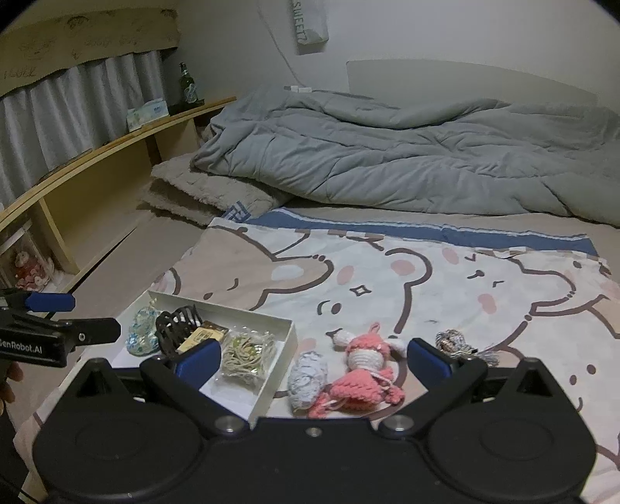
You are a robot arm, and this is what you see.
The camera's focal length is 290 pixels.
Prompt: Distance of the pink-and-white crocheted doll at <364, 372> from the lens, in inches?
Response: About 12.6 in

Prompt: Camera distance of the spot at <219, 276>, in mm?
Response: About 579 mm

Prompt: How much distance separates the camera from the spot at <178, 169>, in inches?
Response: About 30.2 in

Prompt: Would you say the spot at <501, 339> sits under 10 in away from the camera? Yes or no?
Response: No

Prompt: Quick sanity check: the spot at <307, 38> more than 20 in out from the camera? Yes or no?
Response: Yes

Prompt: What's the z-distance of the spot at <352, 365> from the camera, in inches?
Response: About 13.5 in

